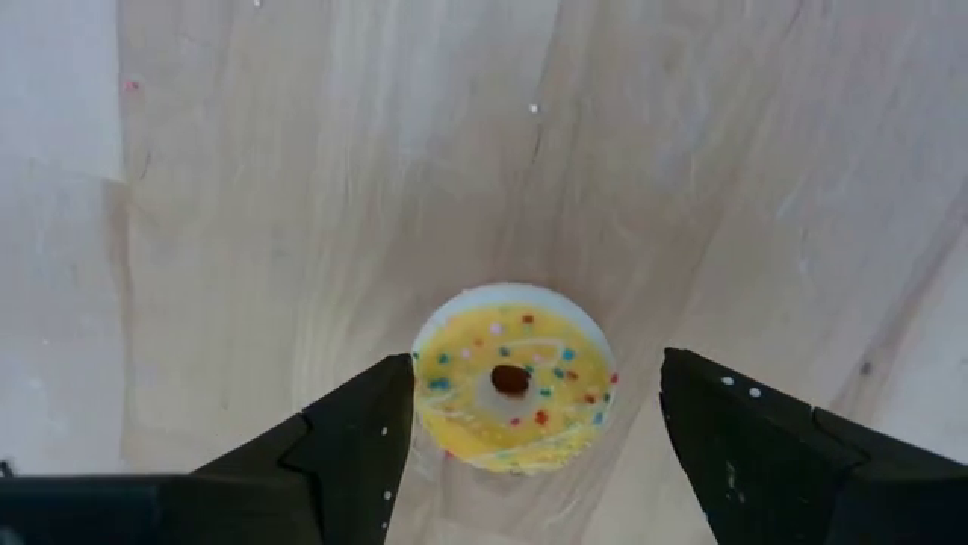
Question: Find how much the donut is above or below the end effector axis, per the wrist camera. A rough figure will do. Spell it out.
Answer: Seven millimetres down

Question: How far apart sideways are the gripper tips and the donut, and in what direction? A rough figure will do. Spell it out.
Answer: Three millimetres left

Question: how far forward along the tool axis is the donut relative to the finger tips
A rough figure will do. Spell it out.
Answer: Eight millimetres

